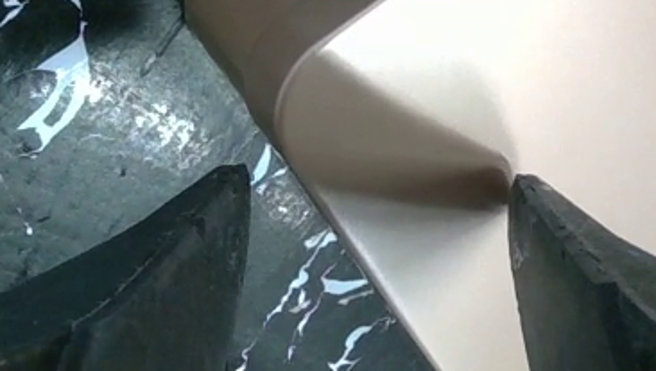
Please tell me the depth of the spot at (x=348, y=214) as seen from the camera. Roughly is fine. ~13 cm.
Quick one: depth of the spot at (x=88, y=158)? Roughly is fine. ~18 cm.
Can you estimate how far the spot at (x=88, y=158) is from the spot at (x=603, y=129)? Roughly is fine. ~11 cm.
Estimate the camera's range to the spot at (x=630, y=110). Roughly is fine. ~15 cm.
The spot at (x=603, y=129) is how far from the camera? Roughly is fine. ~15 cm.
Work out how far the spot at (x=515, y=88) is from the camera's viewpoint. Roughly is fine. ~14 cm.
